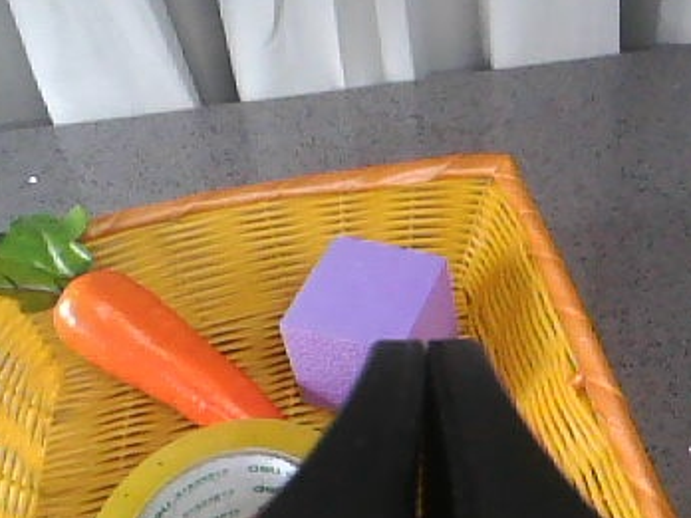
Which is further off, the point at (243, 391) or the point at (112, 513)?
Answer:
The point at (243, 391) is the more distant one.
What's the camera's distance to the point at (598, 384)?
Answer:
I'd estimate 39.9 cm.
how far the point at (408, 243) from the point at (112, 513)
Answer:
roughly 20.4 cm
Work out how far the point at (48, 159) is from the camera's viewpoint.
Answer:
It's roughly 66.9 cm from the lens.
